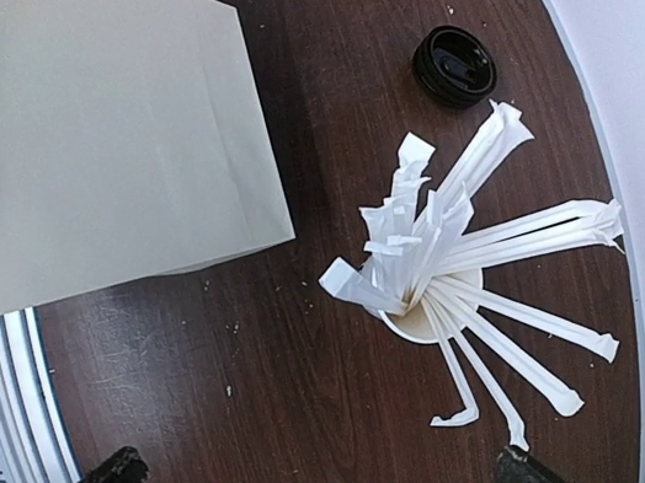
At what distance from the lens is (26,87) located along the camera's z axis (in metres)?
0.164

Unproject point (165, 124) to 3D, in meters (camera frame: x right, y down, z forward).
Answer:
(-0.096, -0.073, 0.239)

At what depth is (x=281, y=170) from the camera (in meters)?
0.401

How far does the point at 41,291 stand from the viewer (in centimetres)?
15.7

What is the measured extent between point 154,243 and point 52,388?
261 millimetres

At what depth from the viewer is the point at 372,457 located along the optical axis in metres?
0.382

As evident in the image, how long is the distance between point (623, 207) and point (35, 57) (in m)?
0.641

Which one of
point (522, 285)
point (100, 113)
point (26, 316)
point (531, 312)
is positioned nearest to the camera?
point (100, 113)

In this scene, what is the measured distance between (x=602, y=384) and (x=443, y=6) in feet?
1.713

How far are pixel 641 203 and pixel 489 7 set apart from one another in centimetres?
33.0

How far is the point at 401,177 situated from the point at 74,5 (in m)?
0.215

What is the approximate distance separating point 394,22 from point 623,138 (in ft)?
1.124

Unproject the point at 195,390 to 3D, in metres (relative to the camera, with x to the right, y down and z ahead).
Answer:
(-0.120, 0.140, 0.364)

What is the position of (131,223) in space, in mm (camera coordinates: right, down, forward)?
(-102, -10, 208)

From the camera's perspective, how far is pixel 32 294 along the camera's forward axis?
153mm

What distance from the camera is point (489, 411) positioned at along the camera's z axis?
40.6cm

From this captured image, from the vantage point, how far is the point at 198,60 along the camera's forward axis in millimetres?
275

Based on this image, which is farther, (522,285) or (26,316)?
(522,285)

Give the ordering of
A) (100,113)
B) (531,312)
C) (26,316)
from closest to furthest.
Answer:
1. (100,113)
2. (531,312)
3. (26,316)

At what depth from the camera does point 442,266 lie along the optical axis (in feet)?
1.006

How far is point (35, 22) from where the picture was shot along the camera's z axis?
16.9cm

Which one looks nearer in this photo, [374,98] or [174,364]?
[174,364]

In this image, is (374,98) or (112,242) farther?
(374,98)
